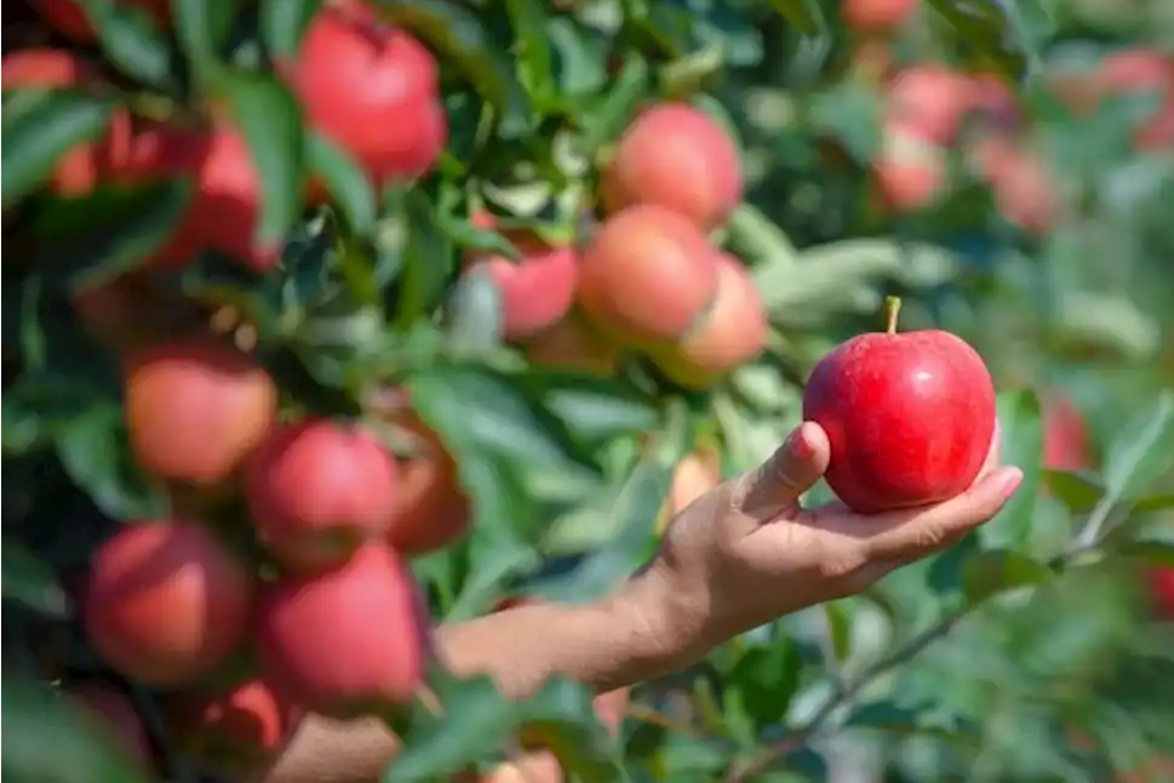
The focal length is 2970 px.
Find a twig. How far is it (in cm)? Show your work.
Pixel: (847, 693)
Endpoints: (726, 781), (968, 604)
Size in pixels = sqrt((968 - 726)**2 + (781 - 604)**2) = 300 px
True size ~ 13.1 cm
Distance = focal length * true size / size in pixels = 2970 * 13.1 / 300 = 129.7 cm
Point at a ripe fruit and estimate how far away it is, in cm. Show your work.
Pixel: (902, 416)
Endpoints: (862, 510), (940, 331)
Size in pixels = sqrt((940 - 862)**2 + (510 - 331)**2) = 195 px
True size ~ 7.5 cm
Distance = focal length * true size / size in pixels = 2970 * 7.5 / 195 = 114.2 cm
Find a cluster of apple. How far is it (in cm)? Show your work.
Pixel: (267, 554)
Endpoints: (248, 355), (270, 755)
Size in pixels = sqrt((270 - 248)**2 + (755 - 355)**2) = 401 px
True size ~ 14.9 cm
Distance = focal length * true size / size in pixels = 2970 * 14.9 / 401 = 110.4 cm
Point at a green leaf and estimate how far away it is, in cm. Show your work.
Pixel: (488, 470)
Endpoints: (470, 367), (502, 590)
Size in pixels = sqrt((502 - 470)**2 + (590 - 367)**2) = 225 px
True size ~ 8.6 cm
Distance = focal length * true size / size in pixels = 2970 * 8.6 / 225 = 113.5 cm
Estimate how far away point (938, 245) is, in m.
1.530
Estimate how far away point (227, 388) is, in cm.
108.9
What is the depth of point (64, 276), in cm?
104.7
